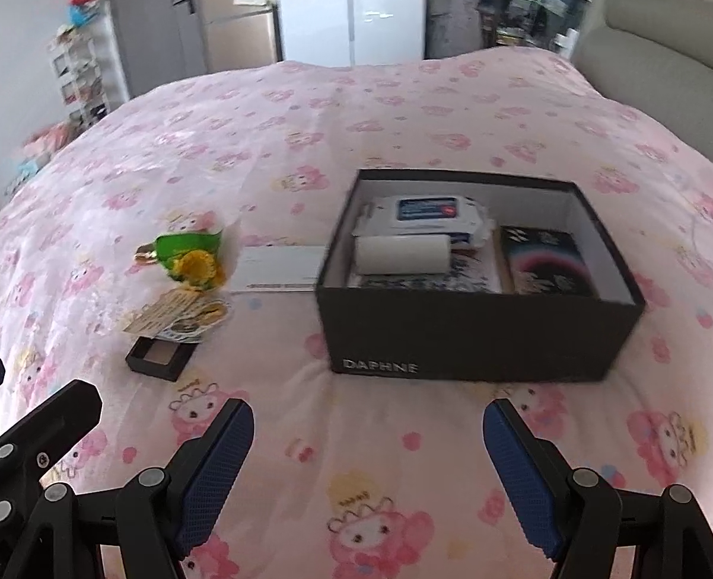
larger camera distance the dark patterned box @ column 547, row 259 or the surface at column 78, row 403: The dark patterned box @ column 547, row 259
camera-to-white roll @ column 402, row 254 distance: 38.7 cm
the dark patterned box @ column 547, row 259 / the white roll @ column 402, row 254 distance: 18.5 cm
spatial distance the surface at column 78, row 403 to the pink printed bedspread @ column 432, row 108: 99.2 cm
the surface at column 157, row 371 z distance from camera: 34.5 cm
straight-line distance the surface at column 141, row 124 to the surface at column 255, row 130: 50.3 cm
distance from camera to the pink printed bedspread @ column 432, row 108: 88.2 cm
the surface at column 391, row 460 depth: 28.4 cm
